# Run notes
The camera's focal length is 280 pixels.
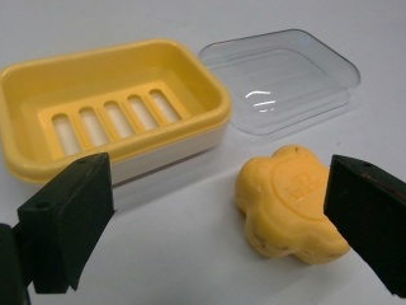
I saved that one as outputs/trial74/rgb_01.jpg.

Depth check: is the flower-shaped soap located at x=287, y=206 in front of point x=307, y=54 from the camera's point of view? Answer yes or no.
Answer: Yes
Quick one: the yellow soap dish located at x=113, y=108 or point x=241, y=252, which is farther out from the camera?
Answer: The yellow soap dish located at x=113, y=108
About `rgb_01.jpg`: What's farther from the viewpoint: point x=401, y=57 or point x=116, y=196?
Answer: Point x=401, y=57
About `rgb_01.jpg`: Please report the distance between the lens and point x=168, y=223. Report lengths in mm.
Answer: 153 millimeters
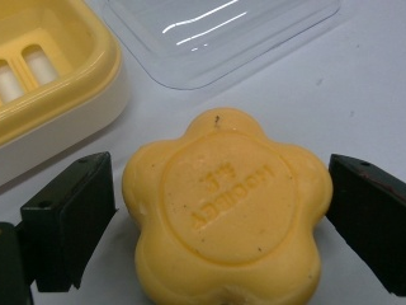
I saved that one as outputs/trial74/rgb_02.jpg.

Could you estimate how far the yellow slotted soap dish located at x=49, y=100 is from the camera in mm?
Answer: 90 millimeters
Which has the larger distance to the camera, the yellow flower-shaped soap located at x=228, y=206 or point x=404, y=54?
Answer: Point x=404, y=54
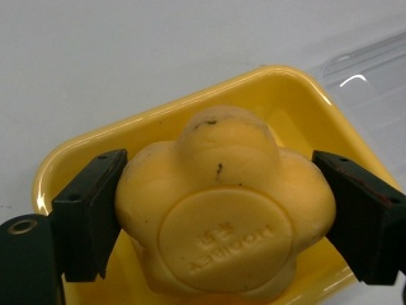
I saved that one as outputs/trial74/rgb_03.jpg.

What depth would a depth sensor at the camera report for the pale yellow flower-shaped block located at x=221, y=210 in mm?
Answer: 67 millimeters
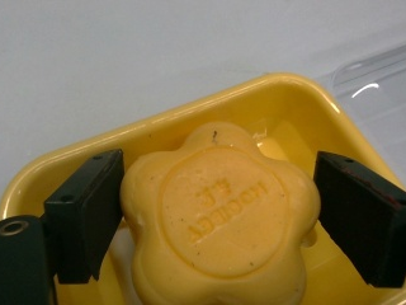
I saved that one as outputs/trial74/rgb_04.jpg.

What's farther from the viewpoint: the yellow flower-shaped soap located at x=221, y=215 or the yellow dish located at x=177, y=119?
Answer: The yellow dish
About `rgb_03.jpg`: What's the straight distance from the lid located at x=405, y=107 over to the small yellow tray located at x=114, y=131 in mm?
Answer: 170 millimeters
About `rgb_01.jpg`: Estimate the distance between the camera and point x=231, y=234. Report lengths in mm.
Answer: 155 millimeters
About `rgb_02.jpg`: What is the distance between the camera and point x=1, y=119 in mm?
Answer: 84 millimeters
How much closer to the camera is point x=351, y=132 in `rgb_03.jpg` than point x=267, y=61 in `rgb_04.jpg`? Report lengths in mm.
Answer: 50 millimeters
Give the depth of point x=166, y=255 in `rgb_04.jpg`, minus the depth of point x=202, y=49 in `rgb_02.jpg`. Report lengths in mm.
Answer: -75 millimeters
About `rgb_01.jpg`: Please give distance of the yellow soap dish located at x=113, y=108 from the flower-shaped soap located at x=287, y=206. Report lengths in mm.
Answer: 134 millimeters
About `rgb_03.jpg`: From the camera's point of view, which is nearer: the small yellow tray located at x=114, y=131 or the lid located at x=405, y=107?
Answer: The small yellow tray
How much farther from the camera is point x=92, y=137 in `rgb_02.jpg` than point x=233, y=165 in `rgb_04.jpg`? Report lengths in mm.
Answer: 37 millimeters
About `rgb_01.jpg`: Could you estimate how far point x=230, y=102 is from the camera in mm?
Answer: 172 millimeters
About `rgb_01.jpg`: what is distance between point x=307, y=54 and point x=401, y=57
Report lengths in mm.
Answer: 122 millimeters
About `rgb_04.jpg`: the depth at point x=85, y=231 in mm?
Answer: 64 millimeters
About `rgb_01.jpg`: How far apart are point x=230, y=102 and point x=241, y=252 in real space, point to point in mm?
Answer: 88 millimeters
